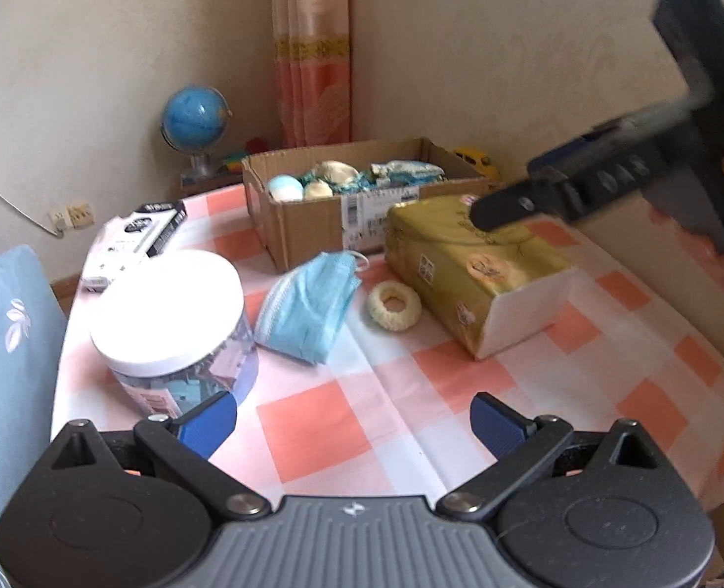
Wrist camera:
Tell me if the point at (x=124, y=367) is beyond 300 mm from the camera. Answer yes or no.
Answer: no
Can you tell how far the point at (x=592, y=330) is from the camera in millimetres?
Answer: Judging by eye, the point at (x=592, y=330) is 272 mm from the camera.
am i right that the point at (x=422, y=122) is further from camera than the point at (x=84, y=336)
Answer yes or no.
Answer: yes
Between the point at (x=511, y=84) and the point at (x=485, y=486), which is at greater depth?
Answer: Between the point at (x=511, y=84) and the point at (x=485, y=486), the more distant from the lens is the point at (x=511, y=84).
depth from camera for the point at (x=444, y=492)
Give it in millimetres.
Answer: The point at (x=444, y=492) sits 175 mm from the camera.
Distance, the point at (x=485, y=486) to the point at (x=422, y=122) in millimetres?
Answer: Measured point to point, the point at (x=485, y=486) and the point at (x=422, y=122) are 704 mm apart.
